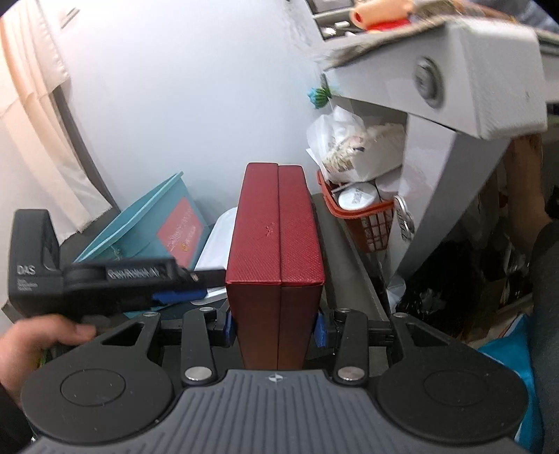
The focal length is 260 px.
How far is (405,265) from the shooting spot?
287 millimetres

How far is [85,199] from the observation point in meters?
0.483

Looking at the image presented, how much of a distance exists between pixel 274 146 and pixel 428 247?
1.375 ft

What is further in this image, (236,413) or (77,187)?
(77,187)

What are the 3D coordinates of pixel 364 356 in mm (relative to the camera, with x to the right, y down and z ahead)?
(25, 34, 64)

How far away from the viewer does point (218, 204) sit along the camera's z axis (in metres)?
0.635

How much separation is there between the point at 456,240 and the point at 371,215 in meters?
0.325

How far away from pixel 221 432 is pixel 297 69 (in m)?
0.569

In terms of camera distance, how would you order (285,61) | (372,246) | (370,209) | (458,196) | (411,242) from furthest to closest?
(285,61) → (372,246) → (370,209) → (411,242) → (458,196)

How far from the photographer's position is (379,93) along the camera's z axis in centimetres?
14.4

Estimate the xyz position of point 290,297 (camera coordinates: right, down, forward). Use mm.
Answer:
(5, 22, 93)

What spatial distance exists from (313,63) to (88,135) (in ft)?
2.007

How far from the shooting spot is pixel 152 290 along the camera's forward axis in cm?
16.6

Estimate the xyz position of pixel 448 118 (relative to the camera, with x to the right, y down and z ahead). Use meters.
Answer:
(0.066, -0.045, 0.076)

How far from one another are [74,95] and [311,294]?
2.633 feet

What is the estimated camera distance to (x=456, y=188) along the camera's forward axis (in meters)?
0.115

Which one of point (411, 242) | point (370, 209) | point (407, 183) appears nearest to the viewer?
point (407, 183)

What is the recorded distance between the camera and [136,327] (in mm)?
79

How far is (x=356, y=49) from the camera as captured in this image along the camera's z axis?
12.1 cm

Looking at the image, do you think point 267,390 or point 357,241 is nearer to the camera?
point 267,390

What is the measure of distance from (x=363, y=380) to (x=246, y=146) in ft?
1.840

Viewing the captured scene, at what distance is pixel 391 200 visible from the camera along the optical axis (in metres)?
0.286

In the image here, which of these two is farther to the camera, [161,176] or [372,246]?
[161,176]
